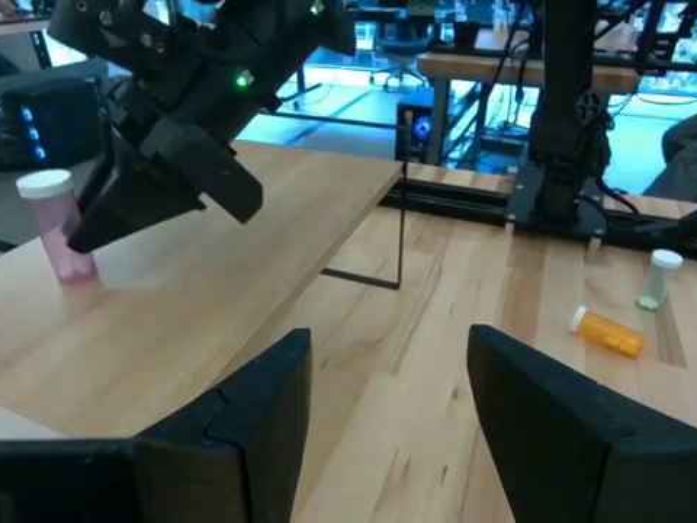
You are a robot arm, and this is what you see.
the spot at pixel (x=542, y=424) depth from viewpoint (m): 0.07
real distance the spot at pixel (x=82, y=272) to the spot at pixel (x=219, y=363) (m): 0.12
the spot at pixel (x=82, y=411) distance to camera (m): 0.20
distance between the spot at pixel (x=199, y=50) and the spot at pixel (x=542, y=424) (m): 0.24
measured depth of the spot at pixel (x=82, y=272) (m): 0.28
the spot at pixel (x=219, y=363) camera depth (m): 0.22
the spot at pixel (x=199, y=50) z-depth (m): 0.25
